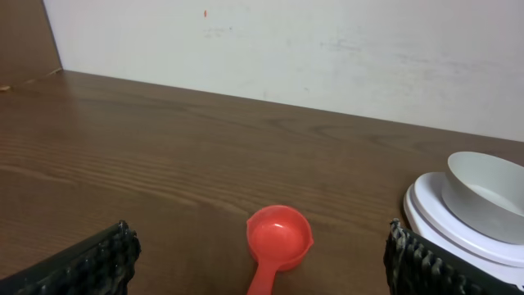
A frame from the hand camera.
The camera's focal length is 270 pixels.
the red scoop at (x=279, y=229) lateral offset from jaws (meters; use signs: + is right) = 0.018
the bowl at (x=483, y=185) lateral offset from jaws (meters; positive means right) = 0.290
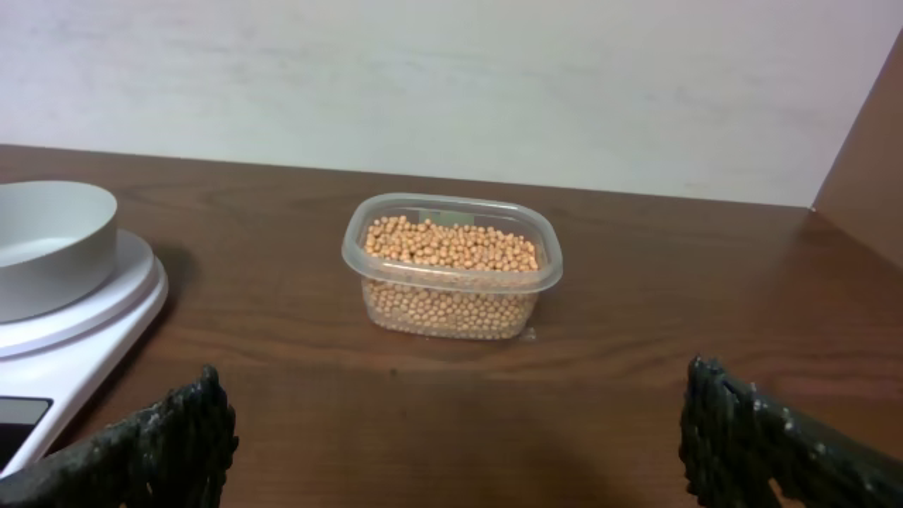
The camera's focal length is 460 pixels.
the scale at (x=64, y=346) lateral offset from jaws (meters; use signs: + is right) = -0.242
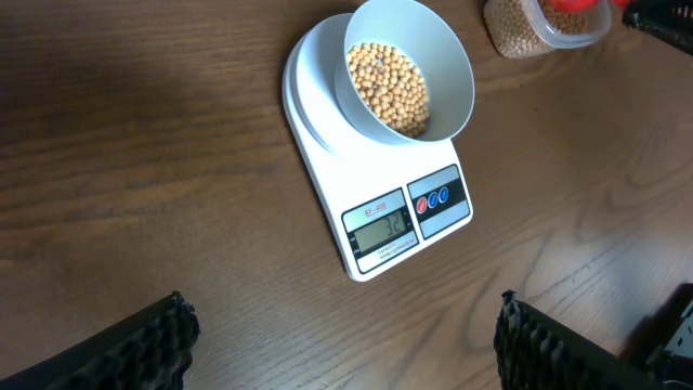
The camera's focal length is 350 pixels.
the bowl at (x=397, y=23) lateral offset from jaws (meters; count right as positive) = 0.041
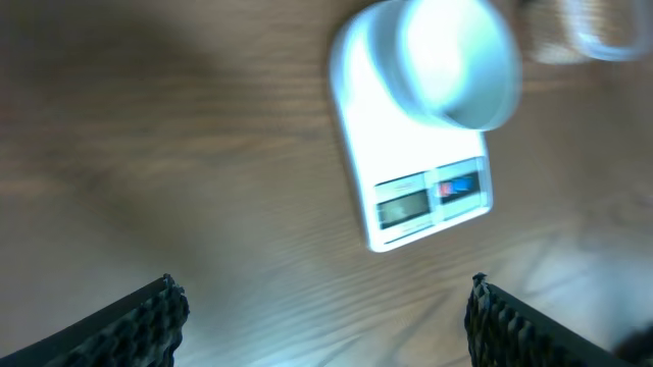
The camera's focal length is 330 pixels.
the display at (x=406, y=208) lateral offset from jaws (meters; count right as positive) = 0.072
